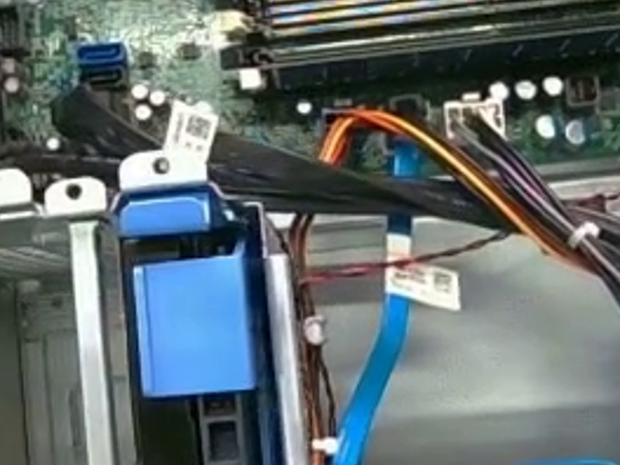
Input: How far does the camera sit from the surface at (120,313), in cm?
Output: 18.9 centimeters
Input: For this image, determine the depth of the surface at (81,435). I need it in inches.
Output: 13.1 inches
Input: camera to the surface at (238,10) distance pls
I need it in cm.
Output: 31.6 centimeters
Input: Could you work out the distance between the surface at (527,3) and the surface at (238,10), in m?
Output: 0.098 meters
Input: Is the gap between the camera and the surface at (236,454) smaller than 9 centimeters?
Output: No
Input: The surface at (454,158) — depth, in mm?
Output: 276 millimeters
